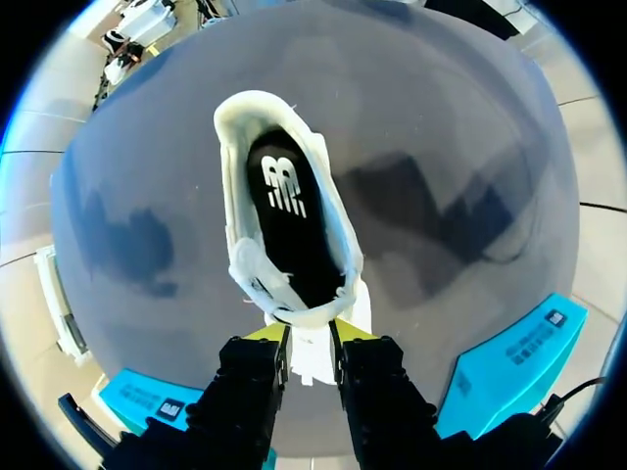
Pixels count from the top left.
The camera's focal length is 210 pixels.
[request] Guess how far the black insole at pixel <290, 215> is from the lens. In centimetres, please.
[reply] 18.0 centimetres
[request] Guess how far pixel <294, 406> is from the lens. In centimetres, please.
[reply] 26.8 centimetres
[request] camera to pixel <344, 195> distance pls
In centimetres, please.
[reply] 21.3 centimetres
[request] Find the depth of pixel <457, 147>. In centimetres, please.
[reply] 19.6 centimetres
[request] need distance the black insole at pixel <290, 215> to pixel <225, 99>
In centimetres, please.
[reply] 17.9 centimetres
